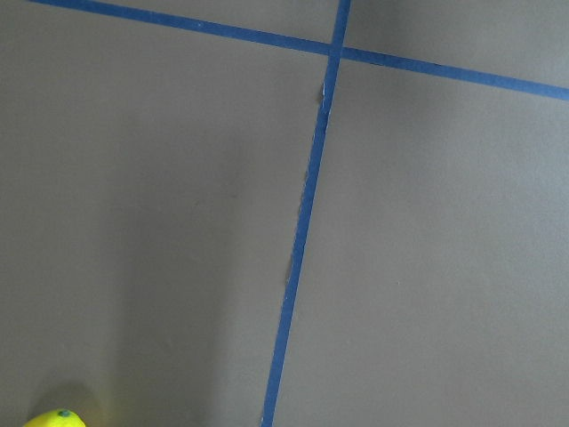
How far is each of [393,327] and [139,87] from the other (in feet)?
0.982

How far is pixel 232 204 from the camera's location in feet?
1.154

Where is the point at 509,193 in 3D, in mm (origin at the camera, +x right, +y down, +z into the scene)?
(193, -16, 354)

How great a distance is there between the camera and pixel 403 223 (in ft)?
1.158

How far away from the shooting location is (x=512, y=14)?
354mm

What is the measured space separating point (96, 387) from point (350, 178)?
0.281 metres

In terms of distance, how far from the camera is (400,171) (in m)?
0.353

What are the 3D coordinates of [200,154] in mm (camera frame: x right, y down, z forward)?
(-73, -49, 352)

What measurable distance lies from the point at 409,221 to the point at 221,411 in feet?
0.751

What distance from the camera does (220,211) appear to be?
0.352m

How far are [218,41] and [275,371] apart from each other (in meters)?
0.287

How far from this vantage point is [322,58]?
0.352 m

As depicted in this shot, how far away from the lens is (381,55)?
35.2cm

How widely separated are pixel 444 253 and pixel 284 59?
0.217m

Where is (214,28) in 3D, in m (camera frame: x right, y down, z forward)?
(-0.061, -0.157, 0.352)

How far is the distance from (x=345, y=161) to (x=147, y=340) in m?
0.228

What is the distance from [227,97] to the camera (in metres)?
0.352

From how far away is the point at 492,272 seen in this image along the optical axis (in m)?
0.354
